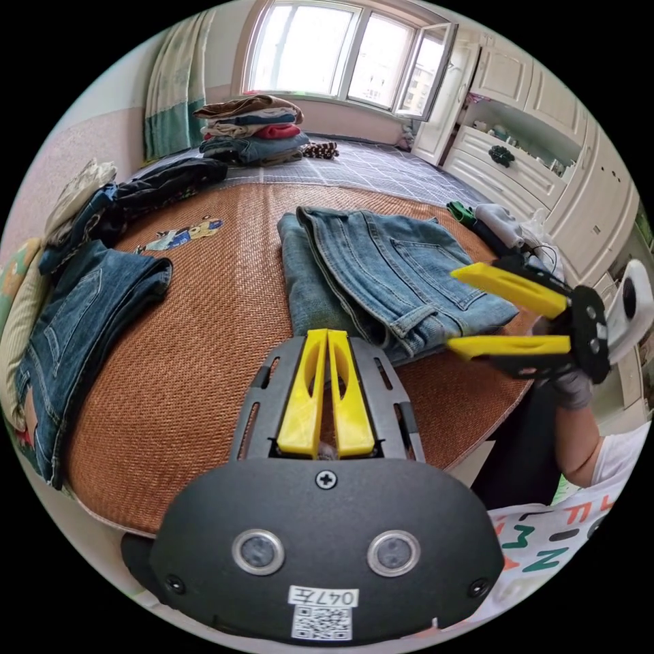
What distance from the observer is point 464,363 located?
0.271 meters

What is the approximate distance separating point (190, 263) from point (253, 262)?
128 mm

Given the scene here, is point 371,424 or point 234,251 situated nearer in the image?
point 371,424

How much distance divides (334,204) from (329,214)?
291 mm

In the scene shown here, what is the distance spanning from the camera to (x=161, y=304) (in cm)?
22.8

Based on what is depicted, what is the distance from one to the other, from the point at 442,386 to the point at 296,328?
0.757ft

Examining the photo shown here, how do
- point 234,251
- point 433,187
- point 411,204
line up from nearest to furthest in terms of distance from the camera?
point 234,251, point 411,204, point 433,187

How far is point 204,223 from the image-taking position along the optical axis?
0.360 metres

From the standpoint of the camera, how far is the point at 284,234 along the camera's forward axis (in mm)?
306

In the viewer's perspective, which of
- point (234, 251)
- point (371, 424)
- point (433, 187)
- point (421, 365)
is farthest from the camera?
point (433, 187)

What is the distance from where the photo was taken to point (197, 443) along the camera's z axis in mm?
153

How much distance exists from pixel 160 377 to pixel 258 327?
0.479 feet

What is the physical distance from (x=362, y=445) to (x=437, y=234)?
0.475 meters

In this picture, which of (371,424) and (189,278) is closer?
(371,424)

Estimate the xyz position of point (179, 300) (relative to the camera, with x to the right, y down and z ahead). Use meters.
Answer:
(-0.233, -0.047, 0.241)

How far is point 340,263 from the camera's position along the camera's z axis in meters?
0.259

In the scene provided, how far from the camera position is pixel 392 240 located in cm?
33.4

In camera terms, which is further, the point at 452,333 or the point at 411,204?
the point at 411,204

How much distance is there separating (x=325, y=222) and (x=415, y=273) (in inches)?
6.86

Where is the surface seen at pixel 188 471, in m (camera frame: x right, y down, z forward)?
(-0.150, 0.150, 0.136)

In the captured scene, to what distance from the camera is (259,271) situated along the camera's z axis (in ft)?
0.991

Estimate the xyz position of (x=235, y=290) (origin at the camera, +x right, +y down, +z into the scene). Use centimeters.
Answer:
(-14.5, -6.2, 27.0)

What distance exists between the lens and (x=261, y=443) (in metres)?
0.062
